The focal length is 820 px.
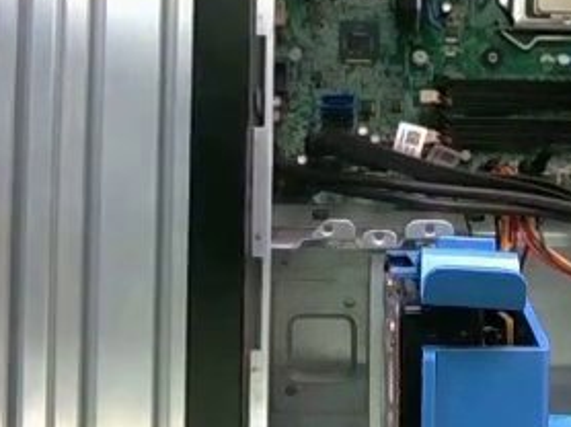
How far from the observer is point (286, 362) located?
442 millimetres

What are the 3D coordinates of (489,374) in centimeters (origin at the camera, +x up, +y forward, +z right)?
(-2.4, 11.8, 3.0)

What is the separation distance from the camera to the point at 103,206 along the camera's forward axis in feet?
1.511

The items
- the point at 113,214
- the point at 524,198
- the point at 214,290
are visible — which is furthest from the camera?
the point at 113,214

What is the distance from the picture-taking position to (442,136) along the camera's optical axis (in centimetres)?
42.0

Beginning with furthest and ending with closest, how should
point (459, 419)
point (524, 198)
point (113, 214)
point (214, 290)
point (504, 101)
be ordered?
1. point (113, 214)
2. point (504, 101)
3. point (524, 198)
4. point (214, 290)
5. point (459, 419)

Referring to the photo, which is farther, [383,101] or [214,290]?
[383,101]

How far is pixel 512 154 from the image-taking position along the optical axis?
1.369ft

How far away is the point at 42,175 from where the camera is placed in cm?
46.4

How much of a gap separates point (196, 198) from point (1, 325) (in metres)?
0.232

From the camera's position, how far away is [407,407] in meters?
0.126

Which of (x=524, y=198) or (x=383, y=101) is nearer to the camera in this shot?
(x=524, y=198)

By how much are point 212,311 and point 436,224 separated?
8.4 centimetres

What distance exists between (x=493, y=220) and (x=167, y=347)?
0.194 meters

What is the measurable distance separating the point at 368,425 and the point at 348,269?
0.085m

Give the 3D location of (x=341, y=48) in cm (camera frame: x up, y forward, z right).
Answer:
(8.8, 43.2, 3.1)

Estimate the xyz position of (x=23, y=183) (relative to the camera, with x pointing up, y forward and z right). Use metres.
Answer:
(0.016, 0.465, -0.140)

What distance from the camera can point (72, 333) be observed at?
0.459m

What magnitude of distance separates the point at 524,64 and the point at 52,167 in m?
0.262

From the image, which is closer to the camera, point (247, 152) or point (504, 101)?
point (247, 152)

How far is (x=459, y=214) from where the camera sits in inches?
14.41

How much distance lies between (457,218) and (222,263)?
13.5cm

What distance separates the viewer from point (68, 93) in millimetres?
465
